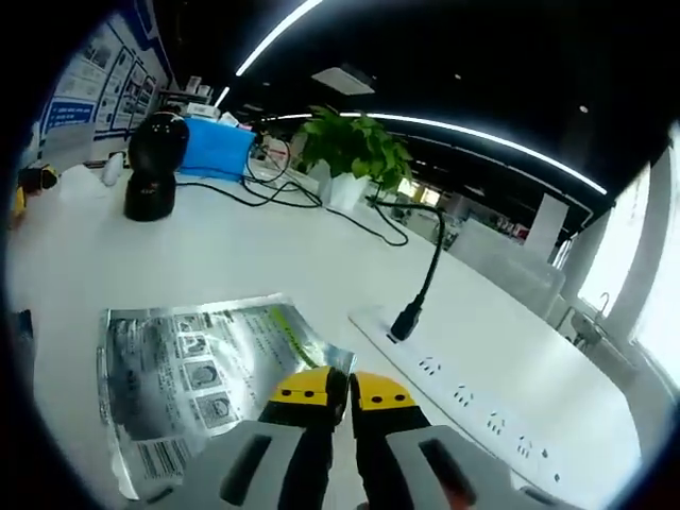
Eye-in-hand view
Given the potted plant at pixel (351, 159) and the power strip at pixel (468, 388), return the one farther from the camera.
The potted plant is further away.
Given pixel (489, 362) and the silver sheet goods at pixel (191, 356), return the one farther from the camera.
Pixel (489, 362) is further away.
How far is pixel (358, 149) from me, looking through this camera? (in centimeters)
It's roughly 55.2 cm from the lens.
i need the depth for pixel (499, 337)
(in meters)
Maybe 0.273 m.
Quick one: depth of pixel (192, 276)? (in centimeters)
Its depth is about 15.6 cm.
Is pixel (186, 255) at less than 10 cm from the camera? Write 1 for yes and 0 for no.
0
